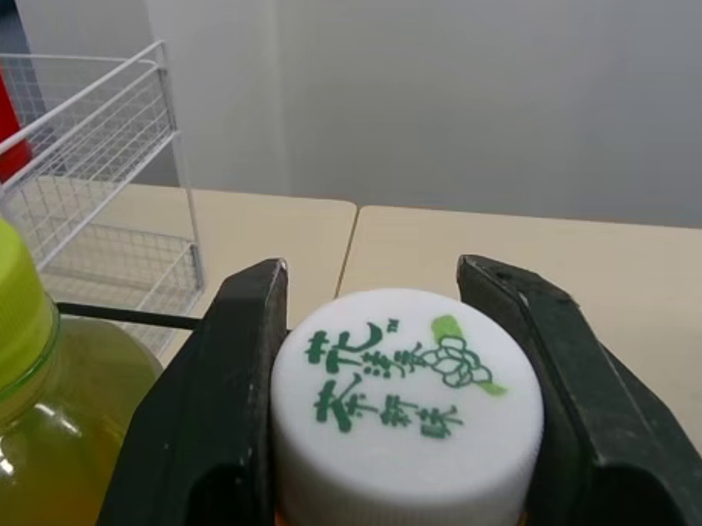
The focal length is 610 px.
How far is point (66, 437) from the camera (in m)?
0.103
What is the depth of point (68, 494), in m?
0.100
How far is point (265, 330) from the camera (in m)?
0.072
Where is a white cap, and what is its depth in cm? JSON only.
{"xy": [406, 401], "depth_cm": 6.6}
